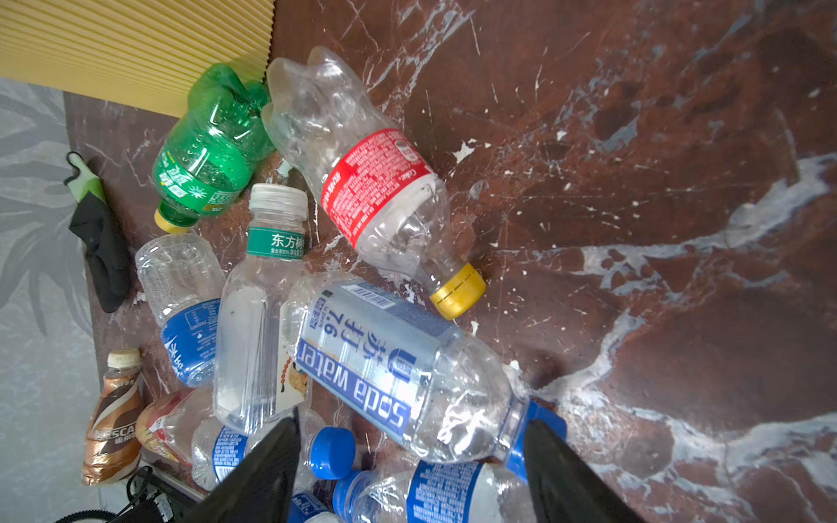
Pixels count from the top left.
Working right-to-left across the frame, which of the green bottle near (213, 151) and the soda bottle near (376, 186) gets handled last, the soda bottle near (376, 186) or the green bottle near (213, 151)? the green bottle
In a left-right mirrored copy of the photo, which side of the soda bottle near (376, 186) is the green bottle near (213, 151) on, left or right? right
